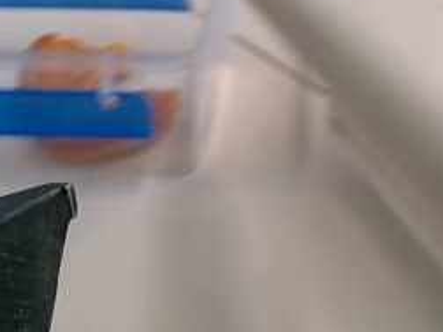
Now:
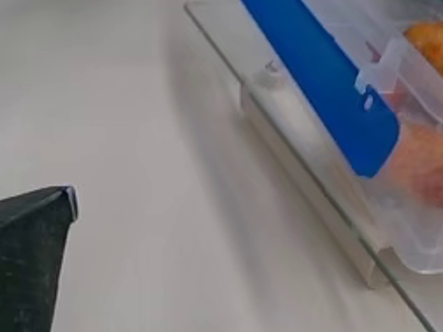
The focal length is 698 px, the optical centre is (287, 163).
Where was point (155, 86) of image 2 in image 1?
out of view
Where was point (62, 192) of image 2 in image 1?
on the gripper
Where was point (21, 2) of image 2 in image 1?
out of view
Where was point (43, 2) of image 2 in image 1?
out of view
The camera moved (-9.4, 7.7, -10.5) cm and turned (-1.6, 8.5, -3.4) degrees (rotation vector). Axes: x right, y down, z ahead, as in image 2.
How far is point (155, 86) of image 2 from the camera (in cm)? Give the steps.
Same point in image 1: out of view, so can't triangulate
Estimated depth ≈ 35.0 cm
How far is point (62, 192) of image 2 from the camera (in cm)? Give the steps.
Same point in image 1: it moves with the camera, so can't triangulate
Estimated depth ≈ 9.6 cm
